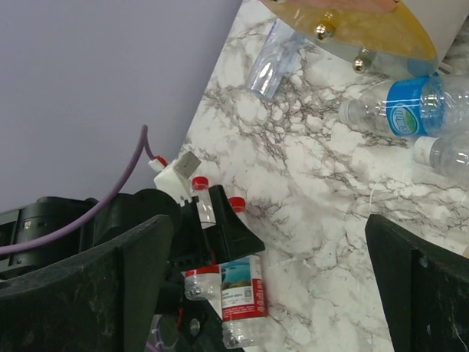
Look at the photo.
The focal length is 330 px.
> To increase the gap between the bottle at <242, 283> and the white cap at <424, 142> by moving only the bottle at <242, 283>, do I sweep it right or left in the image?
left
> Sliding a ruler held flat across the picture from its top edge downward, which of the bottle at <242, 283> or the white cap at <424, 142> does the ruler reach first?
the white cap
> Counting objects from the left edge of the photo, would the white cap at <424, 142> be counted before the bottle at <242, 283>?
no
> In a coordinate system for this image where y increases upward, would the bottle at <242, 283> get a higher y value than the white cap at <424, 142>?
no
